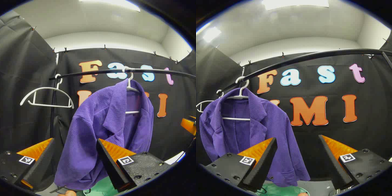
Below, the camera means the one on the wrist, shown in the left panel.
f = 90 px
The purple jacket at column 104, row 130 sits 9.2 inches from the camera.
The nearer to the camera, of the point at column 7, row 98 and the point at column 62, row 40, is the point at column 7, row 98.
The purple jacket at column 104, row 130 lies at a distance from the point at column 140, row 126 of about 5.6 inches.
The distance from the camera to the rail at column 93, row 72 is 14.0 inches.
The point at column 135, row 137 sits 10.5 inches from the camera.
